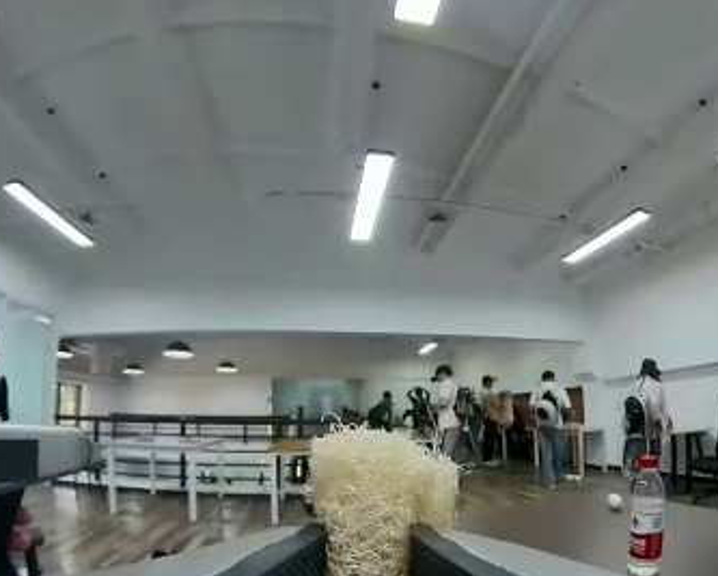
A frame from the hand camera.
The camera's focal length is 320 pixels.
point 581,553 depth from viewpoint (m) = 0.5
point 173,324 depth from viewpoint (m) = 3.8
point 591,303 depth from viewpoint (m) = 4.5
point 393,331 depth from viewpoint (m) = 4.2
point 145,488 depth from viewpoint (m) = 3.1
